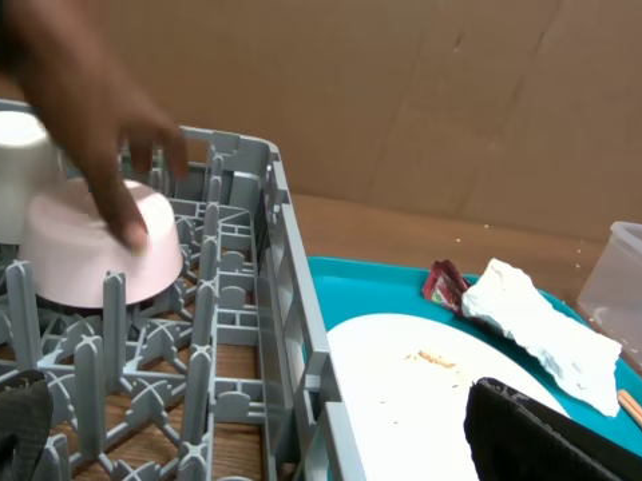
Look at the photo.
Query: Swiping the white cup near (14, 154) toward the gripper: right or left, from the camera's view?
Result: right
Query: Want the white cup farther from the image centre? Push it from which side, right or left?
Result: right
Query: Would the napkin near (575, 353) be in the half of this photo touching the neighbouring image if the neighbour went on the left?
Result: no
